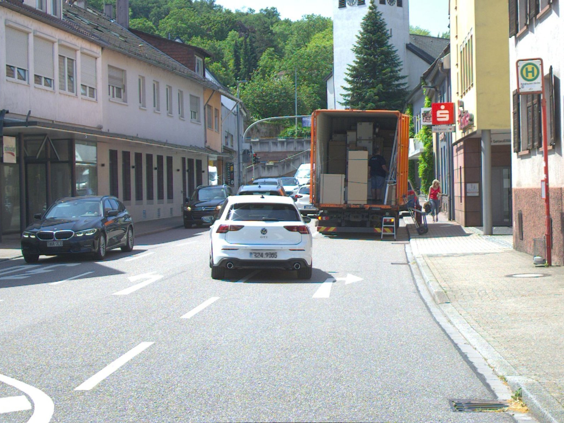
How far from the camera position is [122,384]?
9.68 meters

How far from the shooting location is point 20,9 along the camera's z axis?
116 feet

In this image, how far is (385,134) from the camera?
4192cm

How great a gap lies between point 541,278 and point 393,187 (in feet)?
72.5

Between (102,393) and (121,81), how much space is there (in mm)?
38824

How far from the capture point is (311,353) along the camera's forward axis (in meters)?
11.6

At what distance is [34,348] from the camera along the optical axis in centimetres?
1170

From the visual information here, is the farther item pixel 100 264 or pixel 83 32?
pixel 83 32

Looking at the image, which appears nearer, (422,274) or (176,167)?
(422,274)

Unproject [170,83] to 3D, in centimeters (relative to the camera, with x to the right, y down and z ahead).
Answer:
(-505, -573, 5450)

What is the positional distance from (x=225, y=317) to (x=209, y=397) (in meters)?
5.96

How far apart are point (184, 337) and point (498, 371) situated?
3.74m

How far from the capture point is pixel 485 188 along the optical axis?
4113 cm

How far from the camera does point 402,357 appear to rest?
11.3 m

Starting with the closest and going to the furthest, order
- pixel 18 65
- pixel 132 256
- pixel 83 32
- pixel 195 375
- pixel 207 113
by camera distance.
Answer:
pixel 195 375 → pixel 132 256 → pixel 18 65 → pixel 83 32 → pixel 207 113

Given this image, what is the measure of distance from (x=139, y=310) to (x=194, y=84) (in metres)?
44.5

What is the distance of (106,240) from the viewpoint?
27.8 meters

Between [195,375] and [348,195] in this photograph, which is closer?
[195,375]

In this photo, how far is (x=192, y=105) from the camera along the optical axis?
59.5 metres

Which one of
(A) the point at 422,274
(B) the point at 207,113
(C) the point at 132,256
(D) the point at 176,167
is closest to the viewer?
(A) the point at 422,274

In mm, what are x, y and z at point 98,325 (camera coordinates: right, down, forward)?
(-2091, 1300, 13821)

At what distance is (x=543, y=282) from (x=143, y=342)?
26.3 feet

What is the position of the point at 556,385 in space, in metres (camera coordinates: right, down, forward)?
(2.09, 1.32, 9.19)
